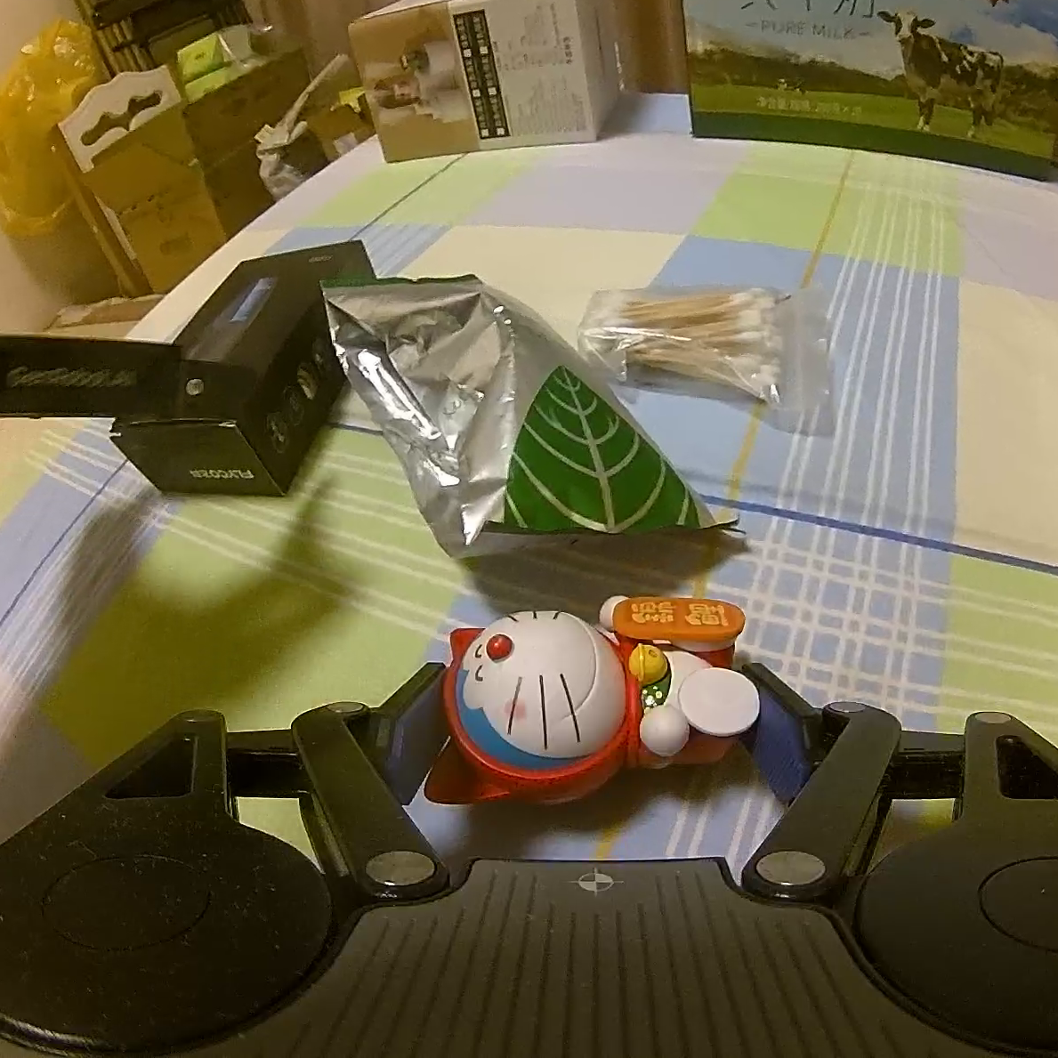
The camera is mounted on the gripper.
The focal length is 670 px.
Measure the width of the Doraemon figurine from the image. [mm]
The real-world width of the Doraemon figurine is close to 33 mm.
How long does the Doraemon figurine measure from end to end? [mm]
In the real world, the longest dimension of the Doraemon figurine is about 55 mm.
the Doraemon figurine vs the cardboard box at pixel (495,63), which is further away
Of the Doraemon figurine and the cardboard box at pixel (495,63), the one sitting further away is the cardboard box.
